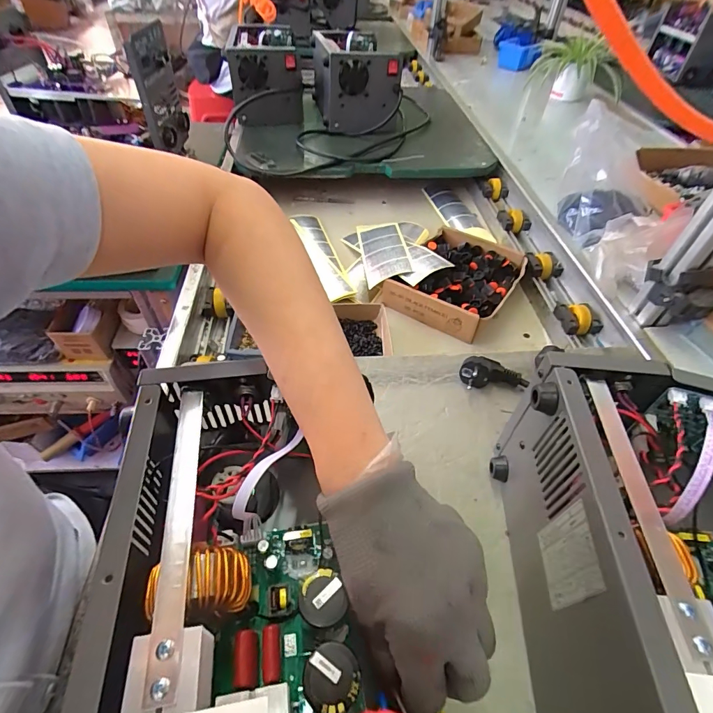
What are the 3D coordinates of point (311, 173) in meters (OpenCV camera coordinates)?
(-0.101, -0.412, 0.898)

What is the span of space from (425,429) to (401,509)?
23.9cm

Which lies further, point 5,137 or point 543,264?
point 543,264

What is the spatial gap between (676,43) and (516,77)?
56.4 cm

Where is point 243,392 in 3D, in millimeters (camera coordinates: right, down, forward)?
(-88, 28, 313)

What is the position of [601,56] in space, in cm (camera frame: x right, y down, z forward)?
(70.9, -86.9, 115.8)

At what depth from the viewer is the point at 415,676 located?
19.6cm

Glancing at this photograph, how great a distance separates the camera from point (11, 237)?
0.193m

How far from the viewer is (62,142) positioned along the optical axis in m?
0.203

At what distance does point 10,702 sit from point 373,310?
21.46 inches

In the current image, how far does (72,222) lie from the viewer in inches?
8.03

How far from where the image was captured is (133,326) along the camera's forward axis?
79.1 centimetres

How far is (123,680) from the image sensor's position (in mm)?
182

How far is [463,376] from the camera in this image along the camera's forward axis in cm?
48.0

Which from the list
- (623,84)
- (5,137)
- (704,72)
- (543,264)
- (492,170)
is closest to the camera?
(5,137)

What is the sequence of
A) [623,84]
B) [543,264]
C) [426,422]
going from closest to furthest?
[426,422] < [543,264] < [623,84]

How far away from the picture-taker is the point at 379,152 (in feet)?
3.240

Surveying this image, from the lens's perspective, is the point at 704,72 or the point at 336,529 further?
the point at 704,72

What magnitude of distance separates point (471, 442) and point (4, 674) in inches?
15.41

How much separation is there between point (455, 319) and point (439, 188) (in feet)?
1.539

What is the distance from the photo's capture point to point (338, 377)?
0.814 feet

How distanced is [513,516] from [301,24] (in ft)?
5.883

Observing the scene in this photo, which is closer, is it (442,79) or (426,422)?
(426,422)
